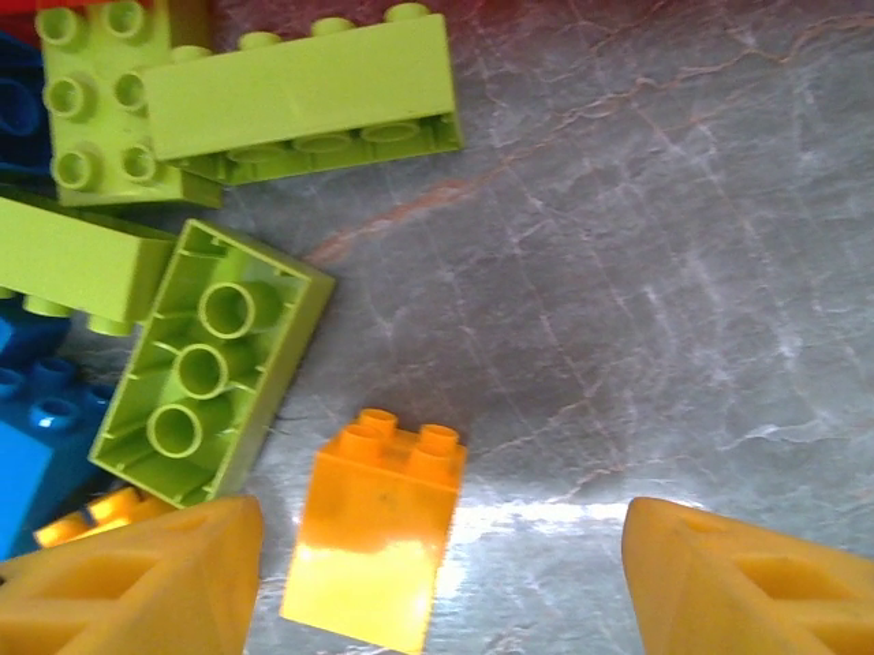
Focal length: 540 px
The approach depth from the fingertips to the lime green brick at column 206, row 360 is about 0.043 m.
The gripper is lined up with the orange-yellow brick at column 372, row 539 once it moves 0.015 m left and 0.018 m down.
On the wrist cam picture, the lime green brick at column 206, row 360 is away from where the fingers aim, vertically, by 0.008 m up.
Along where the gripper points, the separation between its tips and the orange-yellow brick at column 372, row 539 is 0.012 m.
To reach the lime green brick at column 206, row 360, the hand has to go left.
